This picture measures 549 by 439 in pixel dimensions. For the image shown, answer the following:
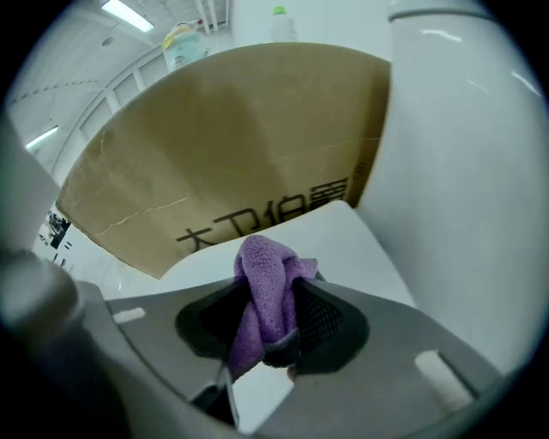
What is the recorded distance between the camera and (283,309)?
8.5cm

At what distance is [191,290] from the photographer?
6.1cm

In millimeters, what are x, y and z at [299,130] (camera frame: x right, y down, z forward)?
(31, -104, 140)

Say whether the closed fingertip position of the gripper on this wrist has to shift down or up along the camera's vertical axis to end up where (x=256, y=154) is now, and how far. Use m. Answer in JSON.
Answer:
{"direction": "up", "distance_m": 0.128}

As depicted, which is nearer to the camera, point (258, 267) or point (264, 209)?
point (258, 267)

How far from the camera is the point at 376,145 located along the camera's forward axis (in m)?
0.175

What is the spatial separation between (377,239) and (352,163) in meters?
0.143

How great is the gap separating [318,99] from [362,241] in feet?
0.620

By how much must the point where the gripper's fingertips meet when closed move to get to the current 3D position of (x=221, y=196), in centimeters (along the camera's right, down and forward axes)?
(-7.0, -8.1, 7.4)

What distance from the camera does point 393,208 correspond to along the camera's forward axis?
0.486 ft

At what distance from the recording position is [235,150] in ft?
0.457

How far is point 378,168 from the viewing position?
0.156 meters

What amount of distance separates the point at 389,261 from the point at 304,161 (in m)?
0.178

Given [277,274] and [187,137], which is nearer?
[277,274]

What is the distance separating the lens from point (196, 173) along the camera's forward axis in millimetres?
145

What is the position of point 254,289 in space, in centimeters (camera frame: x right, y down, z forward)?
(-1.4, 5.2, 8.4)

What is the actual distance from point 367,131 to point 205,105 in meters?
0.220

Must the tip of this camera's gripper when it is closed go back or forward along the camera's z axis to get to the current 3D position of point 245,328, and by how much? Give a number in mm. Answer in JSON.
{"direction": "back", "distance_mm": 33}

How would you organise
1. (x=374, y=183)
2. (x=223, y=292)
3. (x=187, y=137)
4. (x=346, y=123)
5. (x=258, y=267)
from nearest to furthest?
(x=223, y=292), (x=258, y=267), (x=187, y=137), (x=346, y=123), (x=374, y=183)

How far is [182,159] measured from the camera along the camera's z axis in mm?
125

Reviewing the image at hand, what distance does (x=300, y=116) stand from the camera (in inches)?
4.99

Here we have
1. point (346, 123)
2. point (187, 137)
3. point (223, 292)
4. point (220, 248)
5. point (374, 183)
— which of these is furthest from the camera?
point (220, 248)

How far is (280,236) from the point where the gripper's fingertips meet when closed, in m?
0.107

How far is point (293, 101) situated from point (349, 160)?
0.135 metres

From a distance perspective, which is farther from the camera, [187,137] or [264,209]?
[264,209]

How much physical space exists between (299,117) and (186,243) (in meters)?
0.283

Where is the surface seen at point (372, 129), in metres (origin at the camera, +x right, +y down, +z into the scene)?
(0.153, -0.135, 0.151)
